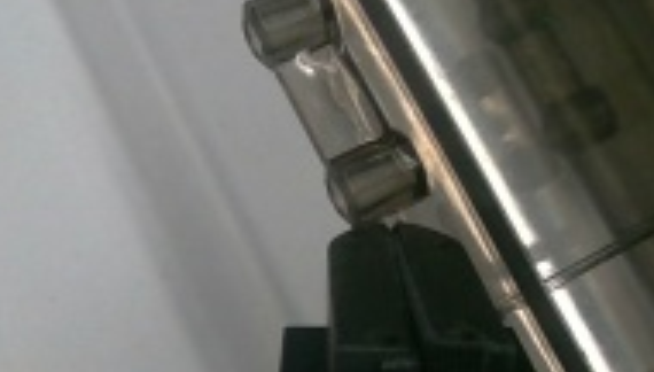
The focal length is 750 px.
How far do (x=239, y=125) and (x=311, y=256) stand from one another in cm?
3.1

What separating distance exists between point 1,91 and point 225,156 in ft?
0.151

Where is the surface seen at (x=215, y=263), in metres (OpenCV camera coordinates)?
(-0.022, 0.015, 0.144)

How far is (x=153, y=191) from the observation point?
146 mm

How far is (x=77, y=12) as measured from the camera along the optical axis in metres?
0.156

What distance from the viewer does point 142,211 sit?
0.474 ft

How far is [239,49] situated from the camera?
16.0cm

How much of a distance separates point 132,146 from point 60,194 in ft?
0.055

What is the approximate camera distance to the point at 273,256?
0.479ft

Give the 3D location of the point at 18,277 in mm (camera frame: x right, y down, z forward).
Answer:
(-57, 17, 136)

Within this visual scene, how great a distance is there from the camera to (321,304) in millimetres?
144

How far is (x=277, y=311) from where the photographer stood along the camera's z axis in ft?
0.467

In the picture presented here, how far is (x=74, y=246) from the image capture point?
140 mm

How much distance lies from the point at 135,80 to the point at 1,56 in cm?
2.7

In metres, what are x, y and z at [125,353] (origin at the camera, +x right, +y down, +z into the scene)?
(-0.037, 0.031, 0.135)

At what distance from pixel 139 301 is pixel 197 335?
13 millimetres

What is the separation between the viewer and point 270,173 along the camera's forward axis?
0.497ft
